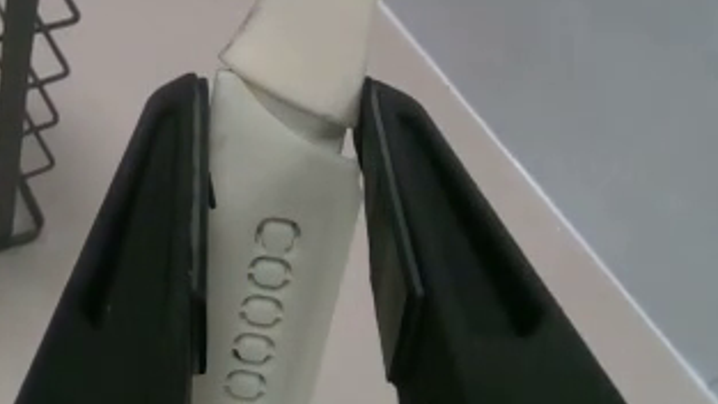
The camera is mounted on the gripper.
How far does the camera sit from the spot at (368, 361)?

From the viewpoint of this photo, the spot at (368, 361) is 41.2 cm away.

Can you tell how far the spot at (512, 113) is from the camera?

The spot at (512, 113) lies at roughly 54.8 cm from the camera.

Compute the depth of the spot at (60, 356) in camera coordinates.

Looking through the camera, the spot at (60, 356) is about 7.1 cm away.

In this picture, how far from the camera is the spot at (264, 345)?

Relative to the camera, the spot at (264, 345) sits at a depth of 11.9 cm.

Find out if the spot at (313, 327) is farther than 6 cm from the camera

yes

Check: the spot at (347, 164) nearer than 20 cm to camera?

yes

